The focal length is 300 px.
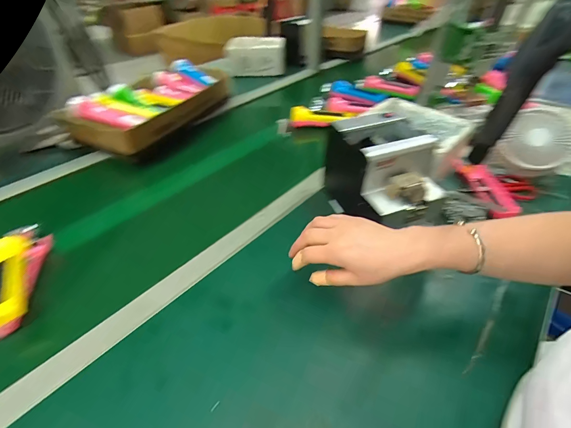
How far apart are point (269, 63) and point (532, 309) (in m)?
0.92

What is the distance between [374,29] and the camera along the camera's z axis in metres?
1.60

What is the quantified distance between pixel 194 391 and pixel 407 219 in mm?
376

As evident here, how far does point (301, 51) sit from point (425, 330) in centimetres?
109.9

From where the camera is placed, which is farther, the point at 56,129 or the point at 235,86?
the point at 235,86

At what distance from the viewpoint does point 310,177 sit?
0.61 meters

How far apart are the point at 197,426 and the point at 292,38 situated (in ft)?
3.92

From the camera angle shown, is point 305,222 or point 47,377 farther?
point 305,222

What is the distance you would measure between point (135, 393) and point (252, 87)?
97.0 centimetres

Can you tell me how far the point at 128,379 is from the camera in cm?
35.2

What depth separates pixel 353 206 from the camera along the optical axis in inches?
23.23

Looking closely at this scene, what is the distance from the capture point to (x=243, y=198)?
2.373ft

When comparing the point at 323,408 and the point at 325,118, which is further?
the point at 325,118

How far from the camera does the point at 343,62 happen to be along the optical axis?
116.9 centimetres

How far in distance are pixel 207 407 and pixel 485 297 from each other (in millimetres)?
405

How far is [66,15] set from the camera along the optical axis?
3.526ft

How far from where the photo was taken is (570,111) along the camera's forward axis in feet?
2.70

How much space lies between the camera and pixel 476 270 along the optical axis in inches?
13.42

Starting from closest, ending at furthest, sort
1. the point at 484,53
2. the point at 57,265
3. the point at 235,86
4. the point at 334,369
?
the point at 334,369
the point at 57,265
the point at 484,53
the point at 235,86

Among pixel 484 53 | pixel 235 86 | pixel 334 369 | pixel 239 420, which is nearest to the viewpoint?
pixel 239 420

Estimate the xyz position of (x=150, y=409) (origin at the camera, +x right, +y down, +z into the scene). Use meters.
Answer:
(-0.152, 0.221, 0.340)

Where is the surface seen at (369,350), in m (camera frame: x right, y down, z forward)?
(0.112, 0.182, 0.402)

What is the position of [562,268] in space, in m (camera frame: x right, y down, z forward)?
(0.296, 0.058, 0.322)
